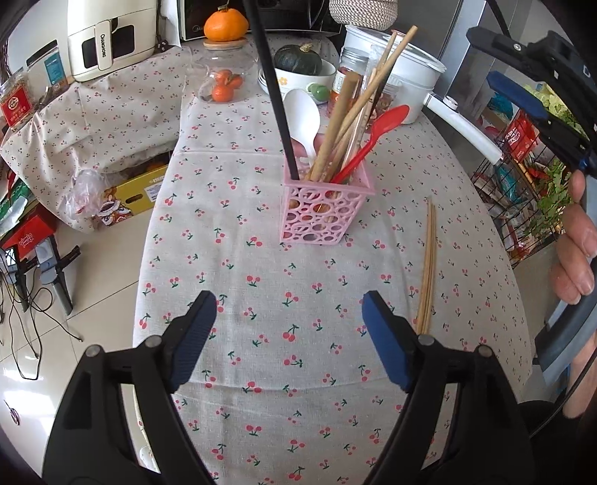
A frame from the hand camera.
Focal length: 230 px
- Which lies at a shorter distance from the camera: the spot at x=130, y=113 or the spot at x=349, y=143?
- the spot at x=349, y=143
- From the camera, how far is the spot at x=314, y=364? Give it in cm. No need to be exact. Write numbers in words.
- nineteen centimetres
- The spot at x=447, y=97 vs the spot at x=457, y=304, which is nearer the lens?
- the spot at x=457, y=304
